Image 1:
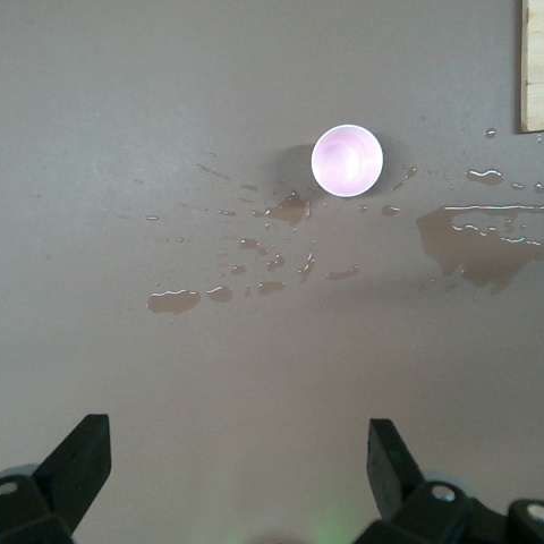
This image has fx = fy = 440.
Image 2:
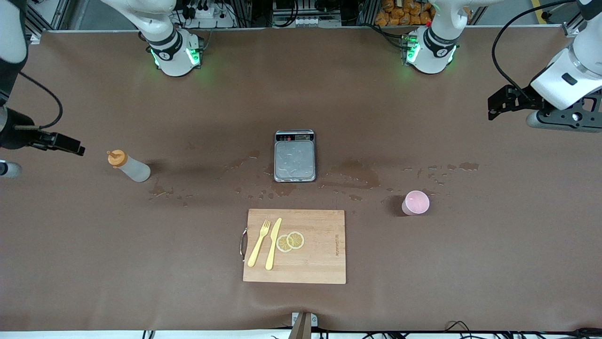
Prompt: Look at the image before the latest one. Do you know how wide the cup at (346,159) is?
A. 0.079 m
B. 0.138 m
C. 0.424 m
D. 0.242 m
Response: A. 0.079 m

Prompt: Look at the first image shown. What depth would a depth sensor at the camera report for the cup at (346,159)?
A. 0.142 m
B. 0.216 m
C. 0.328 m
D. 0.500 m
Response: D. 0.500 m

